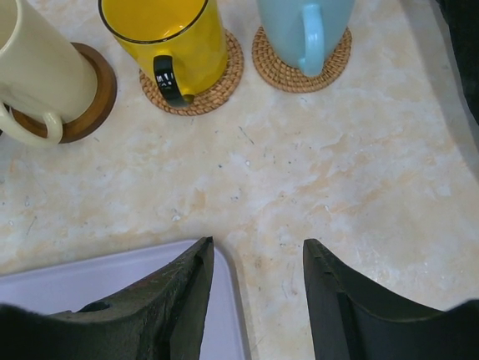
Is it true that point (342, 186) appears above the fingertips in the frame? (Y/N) Y.
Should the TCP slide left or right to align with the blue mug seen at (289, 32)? right
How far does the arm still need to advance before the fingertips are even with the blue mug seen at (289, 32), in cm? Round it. 18
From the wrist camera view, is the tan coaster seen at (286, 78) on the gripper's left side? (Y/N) N.
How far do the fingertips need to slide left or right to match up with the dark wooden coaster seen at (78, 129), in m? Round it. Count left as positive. 0.18
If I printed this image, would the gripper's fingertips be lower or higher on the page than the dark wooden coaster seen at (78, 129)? Lower.
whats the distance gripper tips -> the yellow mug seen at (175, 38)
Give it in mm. 177
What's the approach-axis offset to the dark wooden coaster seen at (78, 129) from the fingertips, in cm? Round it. 18
